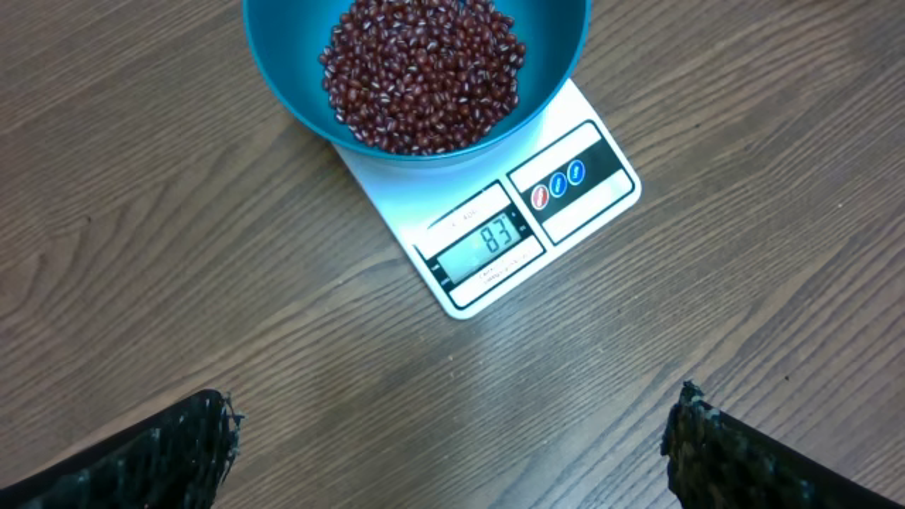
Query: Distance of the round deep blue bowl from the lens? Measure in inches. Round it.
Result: The round deep blue bowl has a depth from the camera of 10 inches.
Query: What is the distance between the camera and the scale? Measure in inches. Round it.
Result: The distance between the lens and the scale is 11 inches.
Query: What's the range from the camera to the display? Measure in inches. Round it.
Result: The estimated depth of the display from the camera is 11 inches.
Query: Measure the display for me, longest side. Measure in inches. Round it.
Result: The estimated length of the display is 2 inches.
